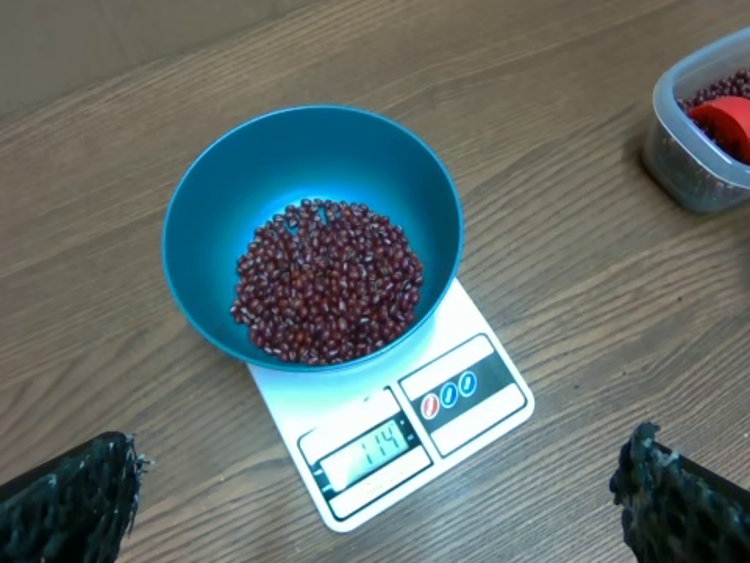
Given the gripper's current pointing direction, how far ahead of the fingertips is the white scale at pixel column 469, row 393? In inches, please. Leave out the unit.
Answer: 7.6
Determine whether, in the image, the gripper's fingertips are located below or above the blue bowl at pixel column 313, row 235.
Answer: below
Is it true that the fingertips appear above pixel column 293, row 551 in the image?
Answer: yes
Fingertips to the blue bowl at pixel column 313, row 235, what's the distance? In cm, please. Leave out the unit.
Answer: 26.1
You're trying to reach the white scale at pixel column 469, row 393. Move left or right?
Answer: right
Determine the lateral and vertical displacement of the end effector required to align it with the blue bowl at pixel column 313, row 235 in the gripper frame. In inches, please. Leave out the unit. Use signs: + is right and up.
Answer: -1.9, -2.0
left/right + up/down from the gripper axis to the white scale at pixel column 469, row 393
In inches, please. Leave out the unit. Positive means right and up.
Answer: 2.2, -5.4
